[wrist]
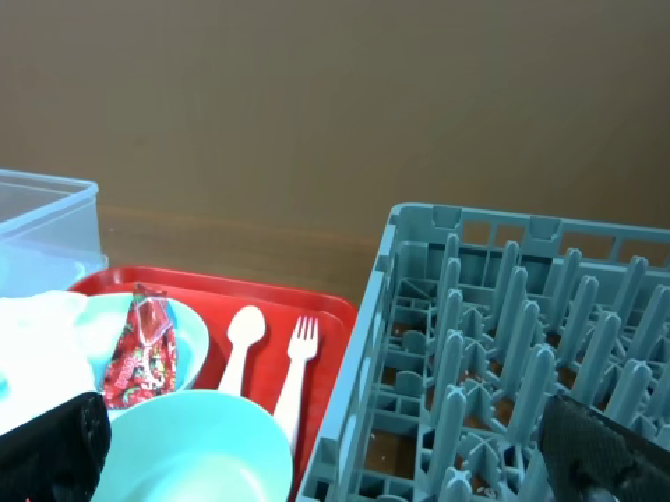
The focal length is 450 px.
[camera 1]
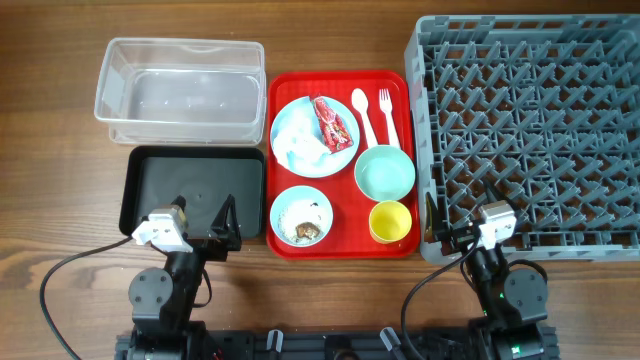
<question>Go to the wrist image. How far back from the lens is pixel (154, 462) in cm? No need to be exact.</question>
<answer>It's 28 cm away.</answer>
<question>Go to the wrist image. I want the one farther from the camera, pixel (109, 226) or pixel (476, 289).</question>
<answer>It's pixel (109, 226).</answer>
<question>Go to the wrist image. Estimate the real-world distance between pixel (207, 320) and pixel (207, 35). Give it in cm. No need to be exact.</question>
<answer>Roughly 36 cm in a straight line.</answer>
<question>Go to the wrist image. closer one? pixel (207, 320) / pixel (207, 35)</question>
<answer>Pretty sure it's pixel (207, 320).</answer>
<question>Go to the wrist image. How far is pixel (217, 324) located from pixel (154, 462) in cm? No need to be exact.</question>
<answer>roughly 17 cm</answer>
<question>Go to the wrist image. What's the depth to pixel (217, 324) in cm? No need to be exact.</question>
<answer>It's 44 cm away.</answer>
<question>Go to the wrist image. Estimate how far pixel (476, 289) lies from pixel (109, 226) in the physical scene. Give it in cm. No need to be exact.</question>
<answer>About 51 cm, straight-line.</answer>
